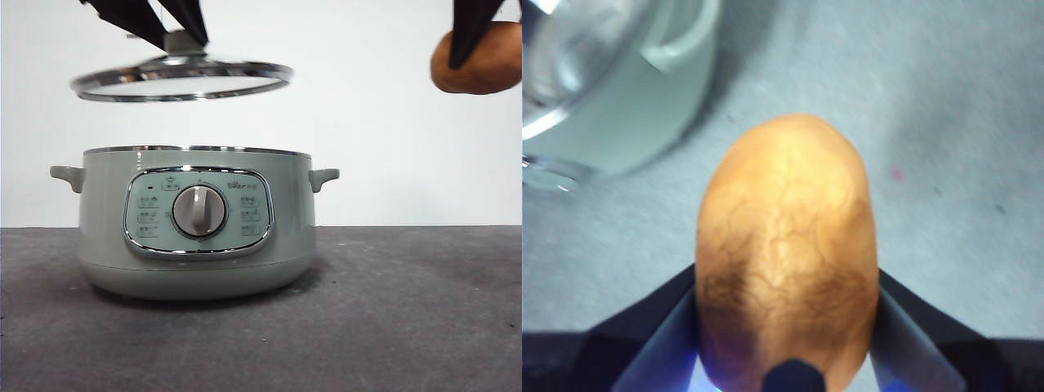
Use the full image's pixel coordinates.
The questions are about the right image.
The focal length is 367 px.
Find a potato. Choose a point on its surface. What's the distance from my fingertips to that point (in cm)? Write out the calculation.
Where the fingertips would meet: pixel (789, 265), depth: about 13.4 cm
Potato: pixel (788, 253), depth: about 8.1 cm
Forward = object depth - fingertip depth = 8.1 - 13.4 = -5.3 cm
Right of the fingertips: about 0.0 cm
Down from the fingertips: about -1.3 cm
Straight-line distance = sqrt(forward^2 + right^2 + down^2) = sqrt((-5.3)^2 + 0.0^2 + (-1.3)^2) = 5.5 cm
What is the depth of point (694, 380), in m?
0.33
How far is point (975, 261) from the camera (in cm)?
31.6
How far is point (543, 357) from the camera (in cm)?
5.3
